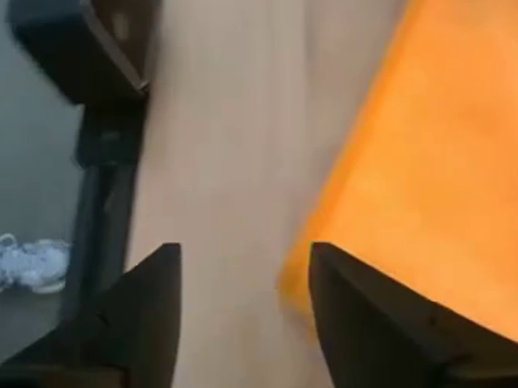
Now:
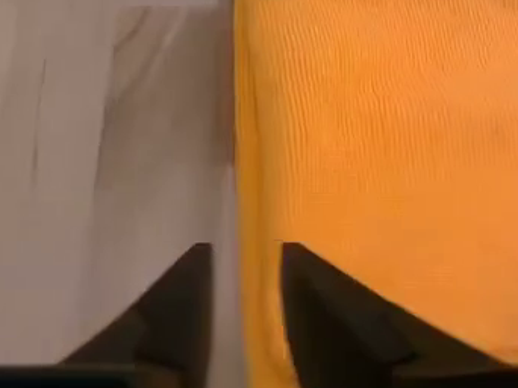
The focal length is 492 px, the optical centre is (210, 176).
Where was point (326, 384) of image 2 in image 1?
on the gripper
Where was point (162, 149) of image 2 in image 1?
out of view
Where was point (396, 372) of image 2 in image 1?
on the gripper
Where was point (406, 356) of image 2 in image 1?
on the gripper
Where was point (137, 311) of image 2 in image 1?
on the gripper
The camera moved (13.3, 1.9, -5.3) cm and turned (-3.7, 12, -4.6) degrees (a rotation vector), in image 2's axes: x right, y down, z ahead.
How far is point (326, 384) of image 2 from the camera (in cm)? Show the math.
In image 1: it moves with the camera, so can't triangulate
Depth ≈ 7.8 cm
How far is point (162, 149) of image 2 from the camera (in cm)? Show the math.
In image 1: out of view, so can't triangulate
Depth ≈ 20.5 cm
